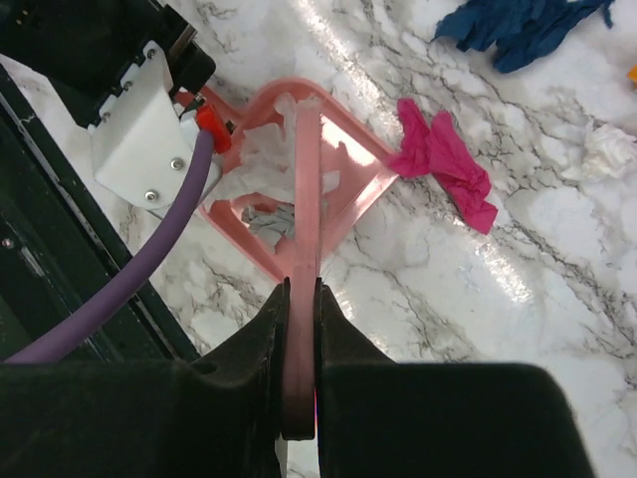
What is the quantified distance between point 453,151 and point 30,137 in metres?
0.405

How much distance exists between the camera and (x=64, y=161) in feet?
1.259

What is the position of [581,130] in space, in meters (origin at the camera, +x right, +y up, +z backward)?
(0.194, 0.082, -0.288)

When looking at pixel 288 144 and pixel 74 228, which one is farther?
pixel 74 228

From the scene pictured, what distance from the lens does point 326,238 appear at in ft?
1.086

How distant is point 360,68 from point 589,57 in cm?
16.7

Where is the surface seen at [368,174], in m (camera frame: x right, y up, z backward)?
(0.039, 0.054, -0.317)

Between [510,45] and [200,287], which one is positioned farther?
[200,287]

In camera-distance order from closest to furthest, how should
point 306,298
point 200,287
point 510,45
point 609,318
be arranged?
point 306,298 → point 510,45 → point 609,318 → point 200,287

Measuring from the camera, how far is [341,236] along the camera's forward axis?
12.79 inches

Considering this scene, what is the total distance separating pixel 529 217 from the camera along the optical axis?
0.303m

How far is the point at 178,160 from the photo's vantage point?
176 mm

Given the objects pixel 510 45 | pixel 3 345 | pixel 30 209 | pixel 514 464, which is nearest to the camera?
pixel 514 464

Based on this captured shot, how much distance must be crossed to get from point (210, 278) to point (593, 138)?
0.326 meters

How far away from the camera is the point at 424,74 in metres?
0.305

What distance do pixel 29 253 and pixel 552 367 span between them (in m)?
0.506

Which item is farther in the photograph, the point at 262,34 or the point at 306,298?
the point at 262,34

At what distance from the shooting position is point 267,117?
1.060ft

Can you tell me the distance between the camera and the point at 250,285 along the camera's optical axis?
0.357 metres

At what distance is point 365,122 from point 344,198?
2.51 inches

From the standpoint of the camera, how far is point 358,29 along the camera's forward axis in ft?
1.016

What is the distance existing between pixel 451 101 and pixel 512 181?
79 mm

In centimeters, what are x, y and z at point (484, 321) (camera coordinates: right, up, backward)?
(13.4, -6.6, -32.0)
